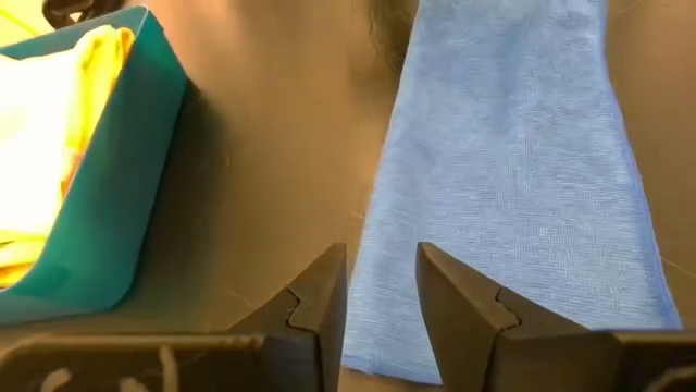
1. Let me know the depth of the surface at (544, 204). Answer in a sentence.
The distance between the lens and the surface at (544, 204) is 0.192 m.
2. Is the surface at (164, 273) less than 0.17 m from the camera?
No.
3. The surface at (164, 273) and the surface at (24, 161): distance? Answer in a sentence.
The estimated distance from the surface at (24, 161) to the surface at (164, 273) is 0.113 m.
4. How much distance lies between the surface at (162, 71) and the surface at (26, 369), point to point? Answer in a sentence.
In the real scene, the surface at (162, 71) and the surface at (26, 369) are separated by 0.318 m, point to point.
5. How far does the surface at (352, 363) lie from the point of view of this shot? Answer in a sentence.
The z-distance from the camera to the surface at (352, 363) is 0.167 m.
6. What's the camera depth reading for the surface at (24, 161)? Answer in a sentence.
The estimated depth of the surface at (24, 161) from the camera is 0.224 m.
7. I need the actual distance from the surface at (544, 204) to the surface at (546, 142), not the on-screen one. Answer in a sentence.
A string stretched from the surface at (544, 204) to the surface at (546, 142) would measure 0.043 m.
